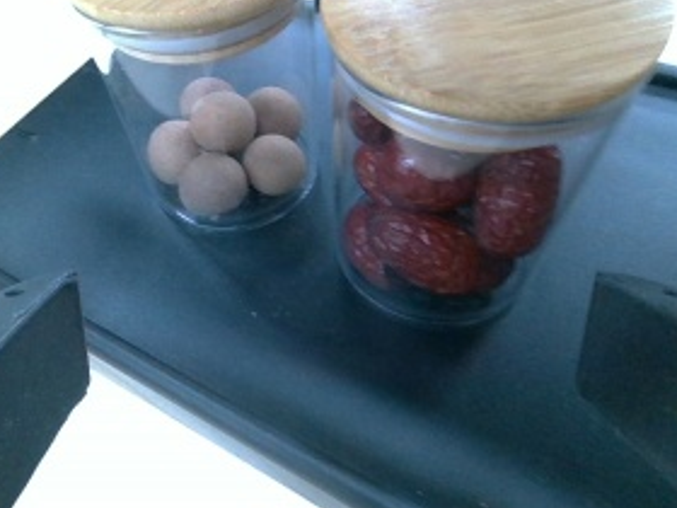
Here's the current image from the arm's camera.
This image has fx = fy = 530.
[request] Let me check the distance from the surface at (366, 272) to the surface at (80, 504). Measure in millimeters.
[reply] 105
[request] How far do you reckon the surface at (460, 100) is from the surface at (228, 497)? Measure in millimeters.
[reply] 119
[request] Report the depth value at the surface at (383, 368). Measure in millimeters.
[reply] 156
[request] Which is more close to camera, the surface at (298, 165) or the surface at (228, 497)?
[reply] surface at (228, 497)
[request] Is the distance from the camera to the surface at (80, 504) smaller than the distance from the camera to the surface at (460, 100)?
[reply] nope
